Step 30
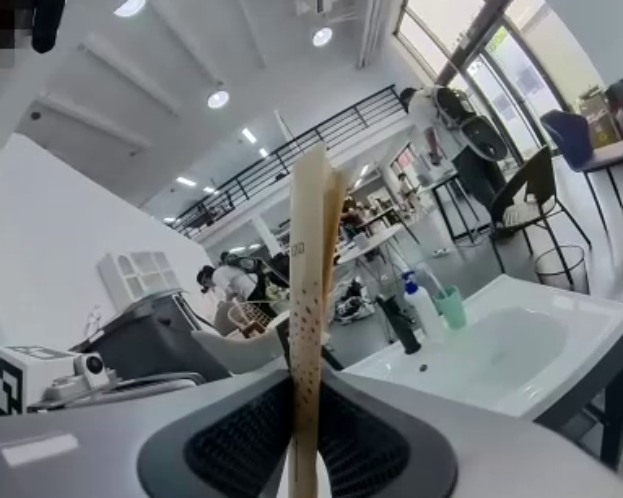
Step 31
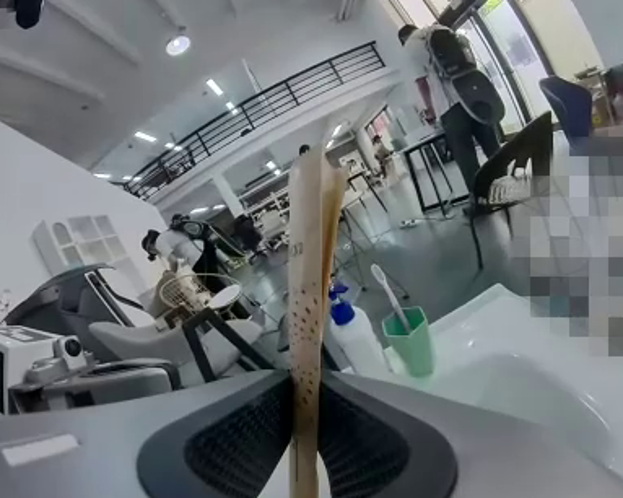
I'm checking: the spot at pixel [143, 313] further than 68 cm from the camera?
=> yep
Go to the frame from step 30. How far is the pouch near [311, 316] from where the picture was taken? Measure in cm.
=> 10 cm
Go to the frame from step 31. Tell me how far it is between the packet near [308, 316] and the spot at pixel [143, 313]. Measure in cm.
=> 150 cm
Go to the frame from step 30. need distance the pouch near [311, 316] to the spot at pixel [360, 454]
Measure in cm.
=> 6 cm
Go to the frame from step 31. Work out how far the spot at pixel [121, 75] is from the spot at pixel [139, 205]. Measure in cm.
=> 333 cm
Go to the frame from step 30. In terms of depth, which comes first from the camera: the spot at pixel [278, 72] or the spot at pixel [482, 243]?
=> the spot at pixel [482, 243]
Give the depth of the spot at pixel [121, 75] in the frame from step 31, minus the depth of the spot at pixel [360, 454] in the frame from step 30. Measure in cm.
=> 374 cm
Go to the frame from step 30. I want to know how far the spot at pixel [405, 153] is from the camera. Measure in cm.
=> 623 cm
